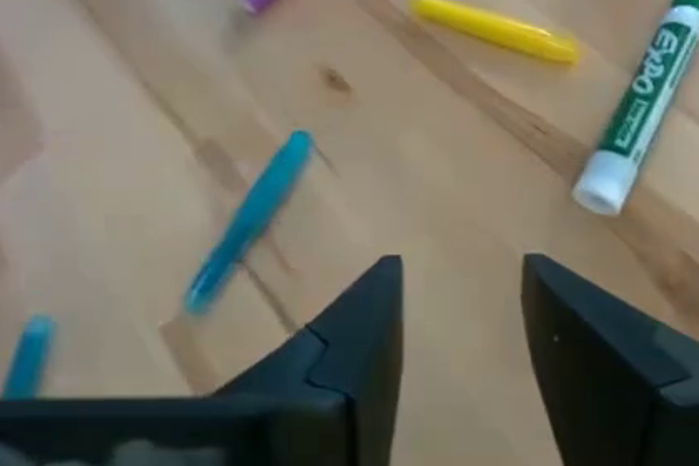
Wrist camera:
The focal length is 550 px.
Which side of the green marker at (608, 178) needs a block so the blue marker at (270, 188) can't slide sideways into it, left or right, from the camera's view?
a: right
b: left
b
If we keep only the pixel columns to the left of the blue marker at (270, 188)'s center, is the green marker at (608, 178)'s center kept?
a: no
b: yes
a
